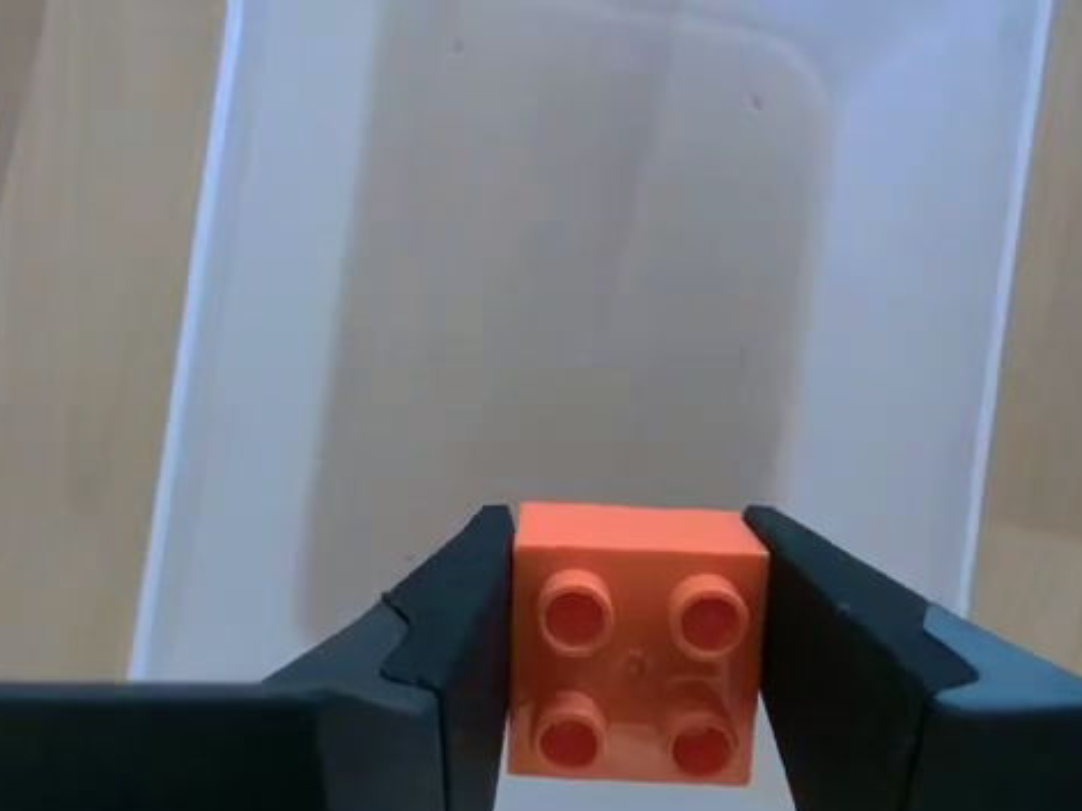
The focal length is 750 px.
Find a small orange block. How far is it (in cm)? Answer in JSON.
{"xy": [639, 577], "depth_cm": 8.9}
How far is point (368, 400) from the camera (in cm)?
17.5
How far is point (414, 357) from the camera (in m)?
0.18
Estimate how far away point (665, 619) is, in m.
0.09
